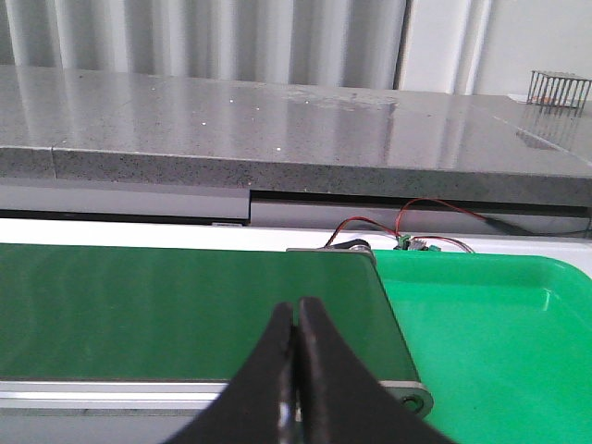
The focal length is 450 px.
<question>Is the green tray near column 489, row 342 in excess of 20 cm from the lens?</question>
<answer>Yes</answer>
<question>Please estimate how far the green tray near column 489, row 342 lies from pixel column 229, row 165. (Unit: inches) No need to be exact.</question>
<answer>Approx. 12 in</answer>
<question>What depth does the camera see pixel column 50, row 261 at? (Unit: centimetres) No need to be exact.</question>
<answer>Approx. 34 cm</answer>
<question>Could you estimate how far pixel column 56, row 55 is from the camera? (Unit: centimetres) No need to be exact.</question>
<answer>Approx. 97 cm</answer>
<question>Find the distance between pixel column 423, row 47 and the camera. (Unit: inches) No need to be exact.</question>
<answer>Approx. 40 in</answer>
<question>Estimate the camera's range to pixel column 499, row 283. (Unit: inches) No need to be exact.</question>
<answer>Approx. 17 in</answer>
